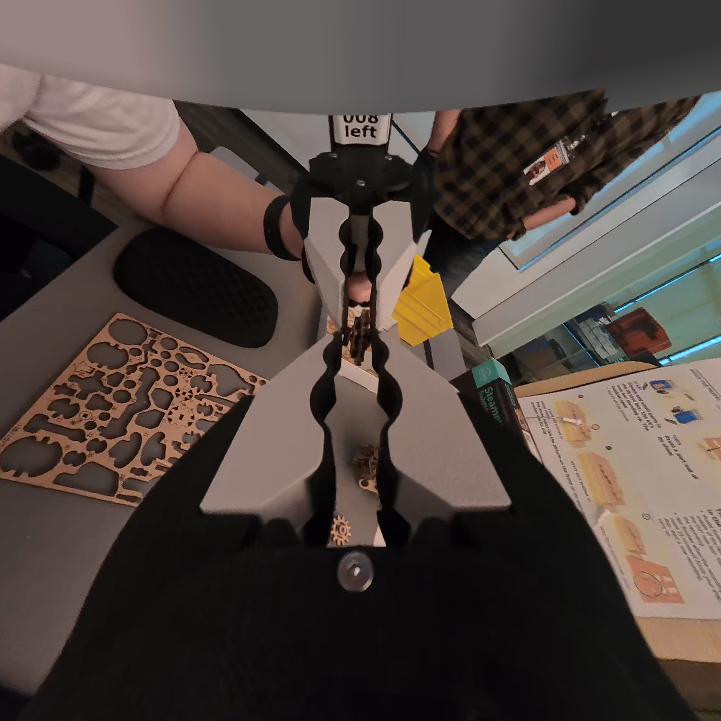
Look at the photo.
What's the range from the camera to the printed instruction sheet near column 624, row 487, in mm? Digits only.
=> 386
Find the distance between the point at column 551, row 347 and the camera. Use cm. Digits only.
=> 353.7
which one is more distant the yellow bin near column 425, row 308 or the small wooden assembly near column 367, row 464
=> yellow bin
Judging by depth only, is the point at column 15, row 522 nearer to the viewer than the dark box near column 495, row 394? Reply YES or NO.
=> YES.
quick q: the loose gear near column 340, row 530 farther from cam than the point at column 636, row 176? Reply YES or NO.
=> NO.
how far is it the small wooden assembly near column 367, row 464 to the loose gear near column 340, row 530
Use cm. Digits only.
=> 8.2
